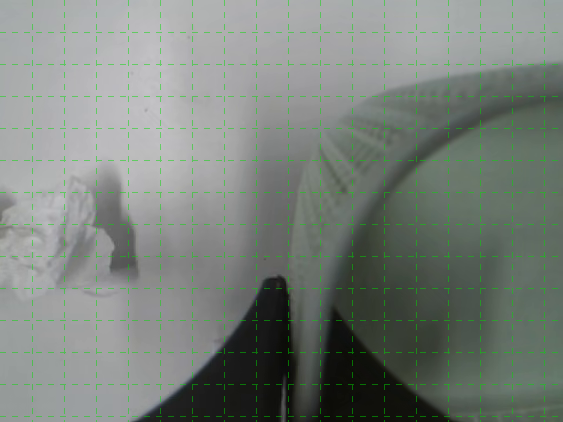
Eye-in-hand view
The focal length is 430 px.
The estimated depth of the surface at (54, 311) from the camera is 16.9cm.
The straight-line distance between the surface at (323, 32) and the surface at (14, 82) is 11.3cm.
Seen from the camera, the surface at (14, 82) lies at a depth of 15.6cm.
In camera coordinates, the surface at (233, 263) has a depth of 17.5cm.
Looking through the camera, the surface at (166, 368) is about 17.9cm away.
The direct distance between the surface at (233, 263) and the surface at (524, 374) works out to 12.6cm.
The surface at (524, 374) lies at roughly 17.6cm from the camera.
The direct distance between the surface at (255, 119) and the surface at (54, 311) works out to 10.8cm.
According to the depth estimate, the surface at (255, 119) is 16.7cm from the camera.
